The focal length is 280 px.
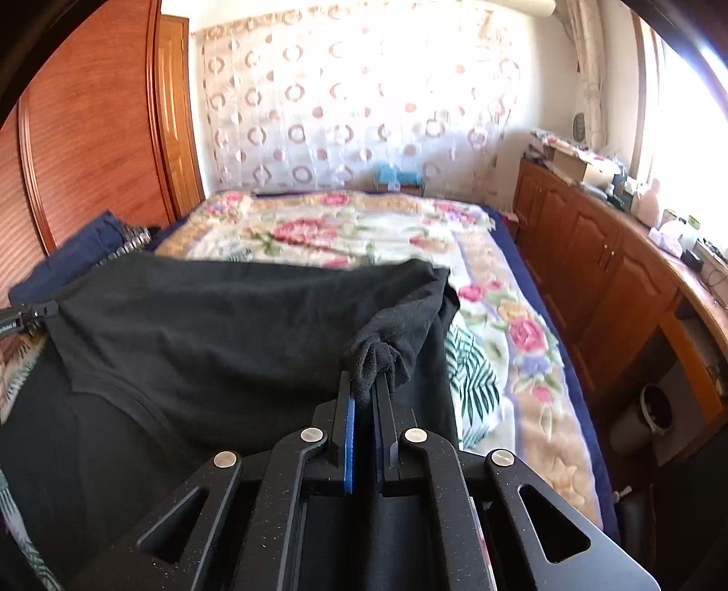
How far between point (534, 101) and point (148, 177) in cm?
235.1

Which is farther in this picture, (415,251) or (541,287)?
(541,287)

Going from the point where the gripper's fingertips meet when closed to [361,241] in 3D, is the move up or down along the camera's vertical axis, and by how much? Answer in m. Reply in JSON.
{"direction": "up", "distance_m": 0.296}

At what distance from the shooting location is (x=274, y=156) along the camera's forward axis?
1.785 m

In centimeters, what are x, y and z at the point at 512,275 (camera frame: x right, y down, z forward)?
(53.2, -12.5, 88.9)

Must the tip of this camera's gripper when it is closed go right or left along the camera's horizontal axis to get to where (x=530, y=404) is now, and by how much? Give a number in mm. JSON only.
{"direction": "right", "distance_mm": 347}

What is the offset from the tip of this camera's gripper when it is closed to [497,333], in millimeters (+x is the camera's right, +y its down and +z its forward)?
(350, 21, 541)

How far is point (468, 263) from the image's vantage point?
0.923 m

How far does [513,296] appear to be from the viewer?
31.35 inches

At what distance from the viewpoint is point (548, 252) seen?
1.354 meters

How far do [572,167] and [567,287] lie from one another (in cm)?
66.0

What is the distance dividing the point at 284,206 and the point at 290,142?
82.0 centimetres

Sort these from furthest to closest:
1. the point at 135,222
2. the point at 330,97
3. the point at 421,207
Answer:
the point at 330,97, the point at 421,207, the point at 135,222

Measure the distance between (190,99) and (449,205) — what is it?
2.034 m

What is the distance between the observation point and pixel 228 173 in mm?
1876

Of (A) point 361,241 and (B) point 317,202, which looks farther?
(B) point 317,202

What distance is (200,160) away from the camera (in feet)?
5.772

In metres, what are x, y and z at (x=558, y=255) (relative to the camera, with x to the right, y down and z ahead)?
(1.075, -0.305, 1.241)

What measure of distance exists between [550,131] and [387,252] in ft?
5.668

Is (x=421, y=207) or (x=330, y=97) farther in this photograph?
(x=330, y=97)

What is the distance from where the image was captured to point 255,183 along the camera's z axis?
1.927 m

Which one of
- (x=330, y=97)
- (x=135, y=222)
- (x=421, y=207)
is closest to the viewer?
(x=135, y=222)

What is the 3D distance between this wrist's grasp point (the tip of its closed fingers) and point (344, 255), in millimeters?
843

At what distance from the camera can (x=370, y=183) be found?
1895mm

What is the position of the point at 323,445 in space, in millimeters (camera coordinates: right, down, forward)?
(-11, 38, 74)

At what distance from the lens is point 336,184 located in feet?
6.285

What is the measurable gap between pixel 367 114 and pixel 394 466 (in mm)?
2014
